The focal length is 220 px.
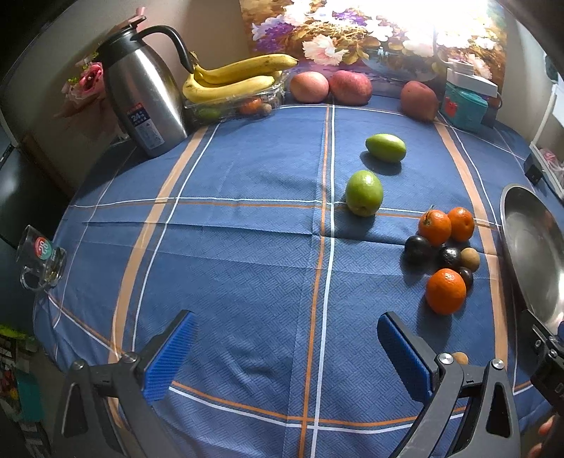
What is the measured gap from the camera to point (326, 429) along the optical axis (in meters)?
0.125

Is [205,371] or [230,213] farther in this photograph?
[230,213]

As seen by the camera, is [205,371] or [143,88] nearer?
[205,371]

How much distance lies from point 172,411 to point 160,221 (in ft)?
0.729

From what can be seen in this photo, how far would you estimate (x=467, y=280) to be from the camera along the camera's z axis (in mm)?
145

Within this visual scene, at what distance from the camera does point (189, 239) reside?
0.225 metres

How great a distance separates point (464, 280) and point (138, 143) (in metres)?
0.512

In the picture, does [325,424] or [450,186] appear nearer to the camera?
[325,424]

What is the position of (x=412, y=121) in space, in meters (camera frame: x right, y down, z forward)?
(0.219, -0.219, 0.279)

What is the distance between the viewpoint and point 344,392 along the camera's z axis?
13.9 centimetres

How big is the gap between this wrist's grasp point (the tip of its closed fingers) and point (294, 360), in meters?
0.062

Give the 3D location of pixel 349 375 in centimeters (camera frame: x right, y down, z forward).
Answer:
(5.1, 10.2, 14.5)

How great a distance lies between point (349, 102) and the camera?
308 mm

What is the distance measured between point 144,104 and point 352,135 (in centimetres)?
33.2

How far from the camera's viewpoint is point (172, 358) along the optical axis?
7.6 centimetres

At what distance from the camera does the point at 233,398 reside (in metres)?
0.146

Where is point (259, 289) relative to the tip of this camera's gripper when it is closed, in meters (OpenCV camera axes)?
(-0.023, 0.002, 0.059)

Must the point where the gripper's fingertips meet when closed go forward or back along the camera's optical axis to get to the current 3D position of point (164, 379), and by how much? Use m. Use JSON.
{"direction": "back", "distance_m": 0.065}

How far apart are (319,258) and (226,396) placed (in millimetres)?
150

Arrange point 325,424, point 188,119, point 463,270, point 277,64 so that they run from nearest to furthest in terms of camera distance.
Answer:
point 325,424
point 463,270
point 277,64
point 188,119

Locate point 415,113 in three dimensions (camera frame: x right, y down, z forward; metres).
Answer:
(0.226, -0.233, 0.271)

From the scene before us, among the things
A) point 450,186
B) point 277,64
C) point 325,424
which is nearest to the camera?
point 325,424

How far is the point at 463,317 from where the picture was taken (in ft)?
0.484

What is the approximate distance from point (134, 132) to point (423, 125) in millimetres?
500

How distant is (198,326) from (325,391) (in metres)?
0.125

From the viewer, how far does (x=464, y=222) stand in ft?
0.532

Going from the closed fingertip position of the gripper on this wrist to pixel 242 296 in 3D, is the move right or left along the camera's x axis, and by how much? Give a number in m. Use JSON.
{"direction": "left", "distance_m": 0.039}
